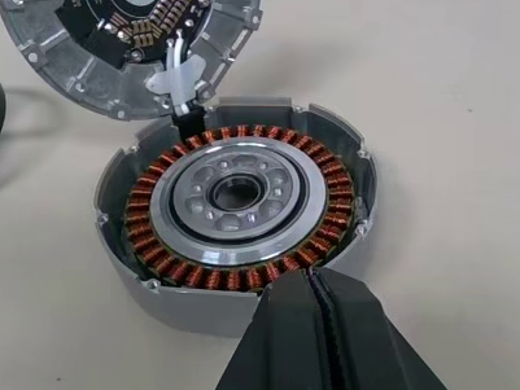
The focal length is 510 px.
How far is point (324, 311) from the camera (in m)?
0.08
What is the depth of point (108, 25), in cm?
17.5
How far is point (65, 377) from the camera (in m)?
0.16
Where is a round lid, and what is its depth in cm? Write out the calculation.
Pixel: (130, 12)
Opposite edges: (3, 19), (261, 19)
Size in the image = 261 - 3 = 258 px
True size ≈ 9.1 cm
Distance = focal length * true size / size in the image = 510 * 9.1 / 258 = 18.0 cm
